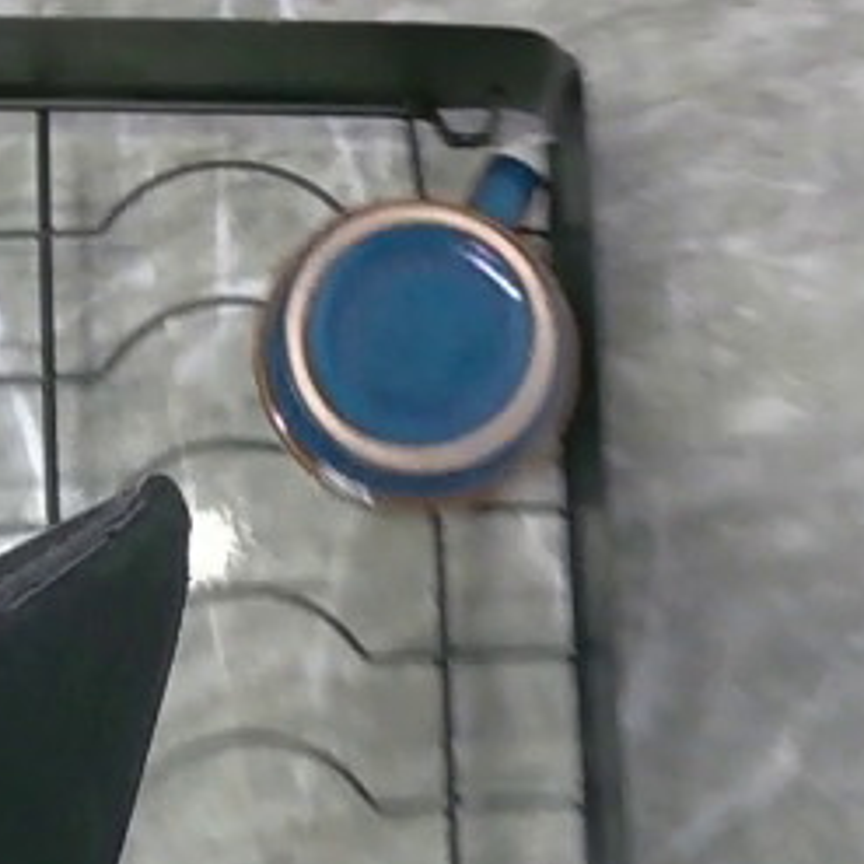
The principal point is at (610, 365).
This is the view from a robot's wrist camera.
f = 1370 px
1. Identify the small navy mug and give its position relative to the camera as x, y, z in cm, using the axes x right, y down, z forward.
[-3.7, -0.7, 26.0]
